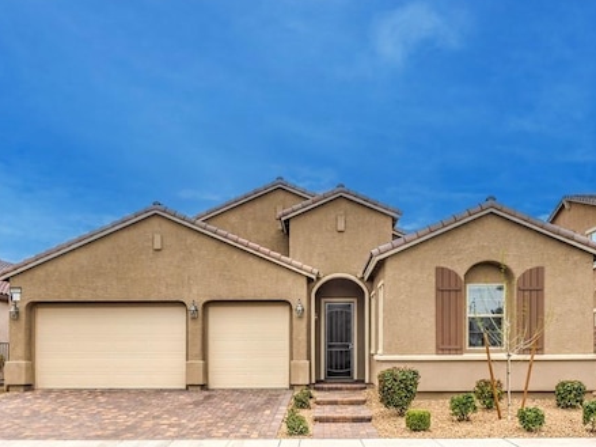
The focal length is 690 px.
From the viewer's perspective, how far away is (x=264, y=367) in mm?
18805

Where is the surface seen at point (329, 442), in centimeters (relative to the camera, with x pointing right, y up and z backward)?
(54, -375, -1176)

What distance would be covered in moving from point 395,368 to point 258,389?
5446 mm

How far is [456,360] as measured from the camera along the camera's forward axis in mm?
15889

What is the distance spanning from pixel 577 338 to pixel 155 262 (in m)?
11.0

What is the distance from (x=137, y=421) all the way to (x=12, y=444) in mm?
2610

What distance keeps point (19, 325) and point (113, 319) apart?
2.42 meters

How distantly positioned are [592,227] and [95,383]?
68.4ft

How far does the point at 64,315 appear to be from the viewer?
1921cm

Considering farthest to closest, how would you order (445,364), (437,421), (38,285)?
(38,285), (445,364), (437,421)

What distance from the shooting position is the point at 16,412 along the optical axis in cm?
1550

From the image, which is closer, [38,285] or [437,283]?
[437,283]

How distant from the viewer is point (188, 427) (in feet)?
43.8

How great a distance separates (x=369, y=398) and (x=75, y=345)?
8257mm

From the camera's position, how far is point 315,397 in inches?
667

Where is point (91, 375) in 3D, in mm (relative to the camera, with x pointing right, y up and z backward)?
(-5592, -4133, -18972)

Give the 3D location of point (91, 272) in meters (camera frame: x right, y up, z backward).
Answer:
(-5.59, -1.33, -18.97)

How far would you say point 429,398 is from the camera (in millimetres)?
15980

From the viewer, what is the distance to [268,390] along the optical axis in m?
18.5

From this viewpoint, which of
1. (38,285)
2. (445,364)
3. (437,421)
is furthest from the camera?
(38,285)

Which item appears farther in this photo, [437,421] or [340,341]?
[340,341]

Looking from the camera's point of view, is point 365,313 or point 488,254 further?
point 365,313

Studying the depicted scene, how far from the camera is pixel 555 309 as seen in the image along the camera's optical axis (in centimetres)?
1591
